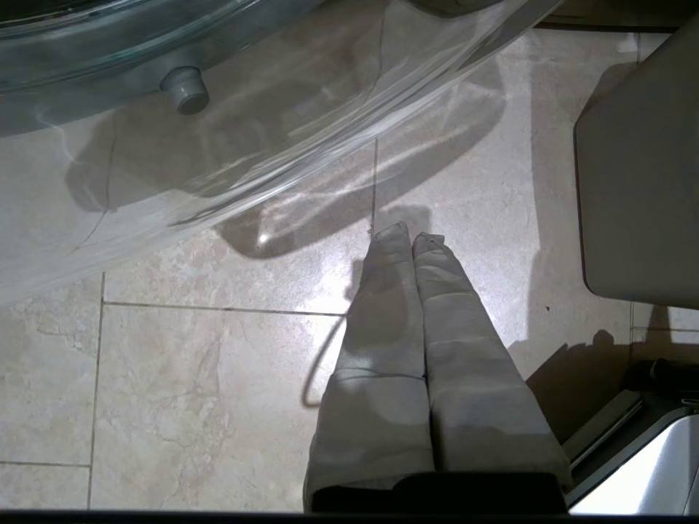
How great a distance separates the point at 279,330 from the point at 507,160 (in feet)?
1.214

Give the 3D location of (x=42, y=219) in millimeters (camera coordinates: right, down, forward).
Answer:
(-401, -56, 636)

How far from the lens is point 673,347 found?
1.961 feet

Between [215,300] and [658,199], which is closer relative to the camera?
[658,199]

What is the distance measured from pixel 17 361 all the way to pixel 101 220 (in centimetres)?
21.5

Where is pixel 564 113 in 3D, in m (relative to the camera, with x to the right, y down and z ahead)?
(0.283, -0.196, 0.614)

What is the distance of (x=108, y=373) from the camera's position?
0.628 m

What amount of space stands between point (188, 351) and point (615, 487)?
49.7cm

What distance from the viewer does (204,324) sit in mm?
623

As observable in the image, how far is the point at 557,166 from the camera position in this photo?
61.2 cm

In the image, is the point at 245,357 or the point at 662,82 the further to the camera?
the point at 245,357

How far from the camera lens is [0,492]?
633mm

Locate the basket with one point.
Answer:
[658, 219]

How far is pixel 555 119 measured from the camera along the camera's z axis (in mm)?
614

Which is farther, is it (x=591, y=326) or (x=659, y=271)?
(x=591, y=326)

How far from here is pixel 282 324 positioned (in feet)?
2.032

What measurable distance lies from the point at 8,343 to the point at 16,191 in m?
0.199

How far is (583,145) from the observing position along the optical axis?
577 millimetres
